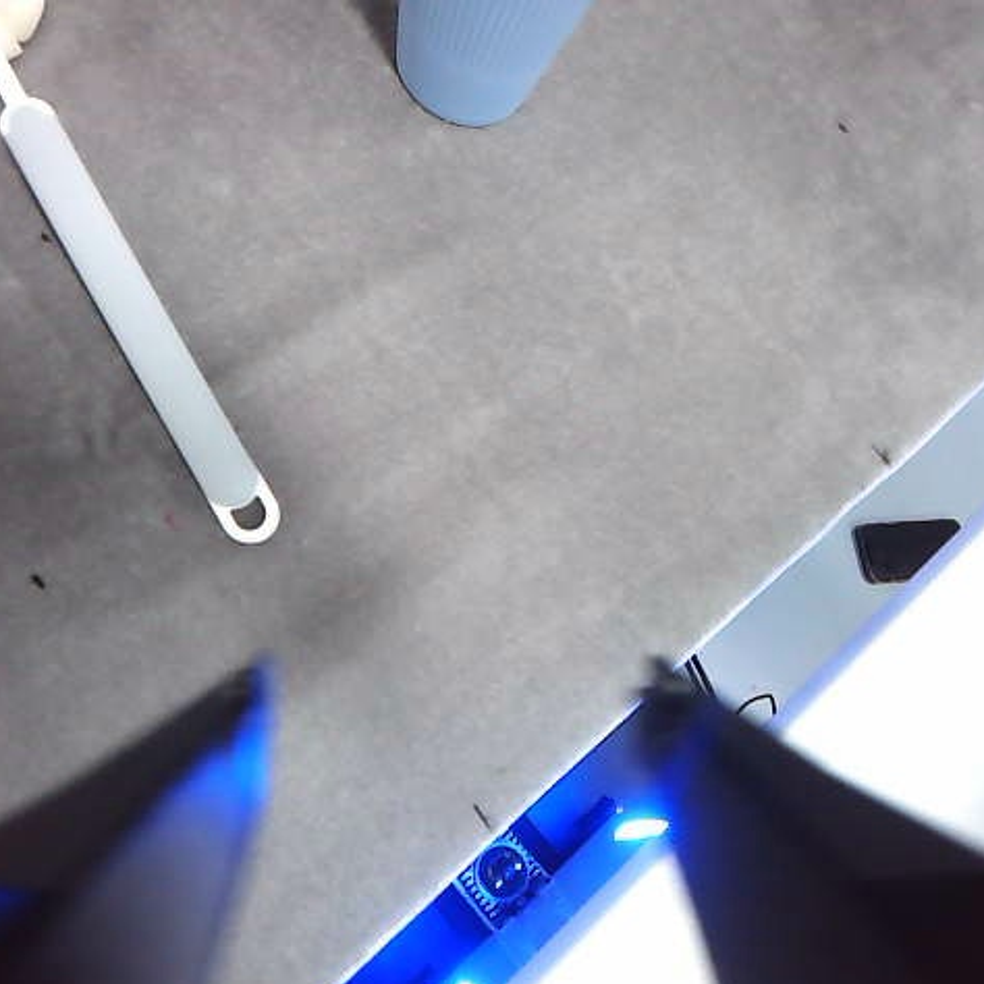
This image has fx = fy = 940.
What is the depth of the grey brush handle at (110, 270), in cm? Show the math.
Real size ≈ 16.6 cm
Endpoints: (15, 103), (262, 538)
Size in pixels = √((262 − 15)² + (538 − 103)²) = 500 px
Distance = focal length × real size ÷ size in pixels = 940 × 16.6 ÷ 500 = 31.2 cm
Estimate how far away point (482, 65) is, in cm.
34.9
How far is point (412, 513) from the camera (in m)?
0.328
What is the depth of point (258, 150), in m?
0.360
